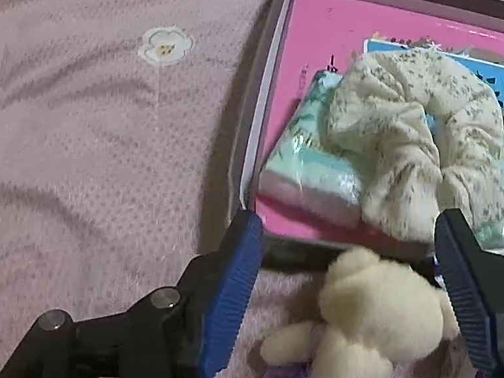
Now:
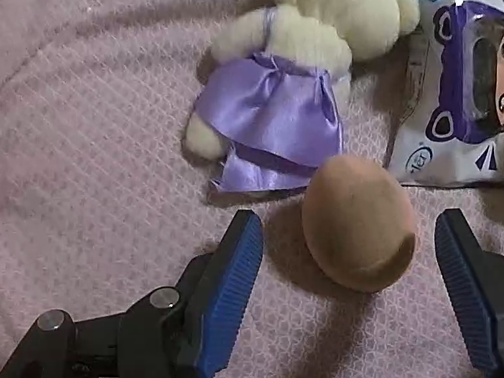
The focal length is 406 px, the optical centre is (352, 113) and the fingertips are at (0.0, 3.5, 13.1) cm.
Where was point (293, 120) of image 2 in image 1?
out of view
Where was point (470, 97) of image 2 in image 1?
out of view
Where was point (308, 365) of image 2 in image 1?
out of view
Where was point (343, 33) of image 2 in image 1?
[386, 354]
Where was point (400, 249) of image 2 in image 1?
out of view
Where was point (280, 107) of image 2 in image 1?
out of view
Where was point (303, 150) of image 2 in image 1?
out of view
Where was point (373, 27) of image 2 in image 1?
[415, 348]
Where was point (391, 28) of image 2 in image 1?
[433, 341]
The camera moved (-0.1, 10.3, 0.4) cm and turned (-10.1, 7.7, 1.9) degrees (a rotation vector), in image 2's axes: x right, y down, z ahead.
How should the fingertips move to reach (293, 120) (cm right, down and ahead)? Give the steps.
Match in image 1: out of view, so can't triangulate
Depth by eye: about 13.9 cm
Right of the camera = (x - centre x) * depth / focal length = (293 - 352) * 13.9 / 406 = -2.0 cm
Down from the camera = (y - centre y) * depth / focal length = (120 - 113) * 13.9 / 406 = 0.2 cm
Offset = (right, down, depth) - fingertips = (-2.0, 0.2, 13.9) - (0.0, 3.5, 13.1) = (-2.0, -3.3, 0.8) cm
Between the fingers? no
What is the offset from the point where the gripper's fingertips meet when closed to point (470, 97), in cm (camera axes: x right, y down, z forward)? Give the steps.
Match in image 1: out of view, so can't triangulate
Depth by eye: about 16.1 cm
Right of the camera = (x - centre x) * depth / focal length = (470 - 352) * 16.1 / 406 = 4.7 cm
Down from the camera = (y - centre y) * depth / focal length = (97 - 113) * 16.1 / 406 = -0.6 cm
Offset = (right, down, depth) - fingertips = (4.7, -0.6, 16.1) - (0.0, 3.5, 13.1) = (4.7, -4.1, 3.0) cm
Between the fingers? no
